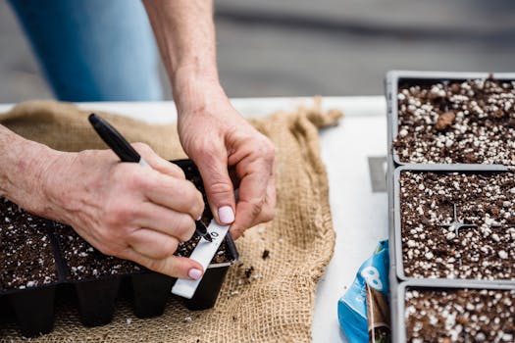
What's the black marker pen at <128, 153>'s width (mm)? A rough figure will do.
13 millimeters
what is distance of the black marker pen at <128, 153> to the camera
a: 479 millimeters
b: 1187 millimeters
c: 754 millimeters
c: 754 millimeters
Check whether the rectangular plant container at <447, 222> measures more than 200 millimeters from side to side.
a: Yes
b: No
b: No
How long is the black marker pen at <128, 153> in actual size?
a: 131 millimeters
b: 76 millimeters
a: 131 millimeters
